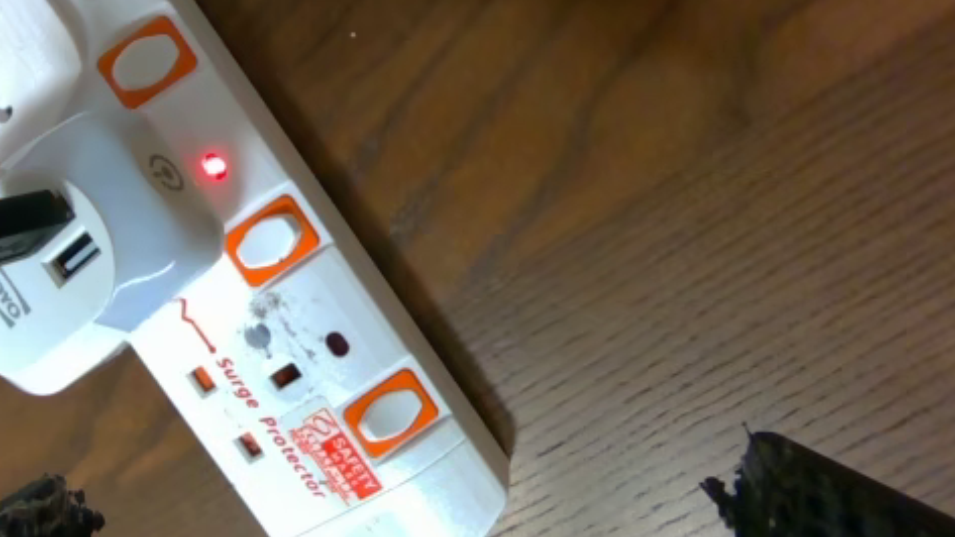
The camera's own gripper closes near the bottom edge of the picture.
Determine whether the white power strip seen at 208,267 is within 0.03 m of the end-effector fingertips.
nope
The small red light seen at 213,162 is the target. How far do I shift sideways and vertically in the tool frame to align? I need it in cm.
4.3 cm left, 2.8 cm up
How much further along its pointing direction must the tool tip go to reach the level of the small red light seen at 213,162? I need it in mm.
about 88 mm
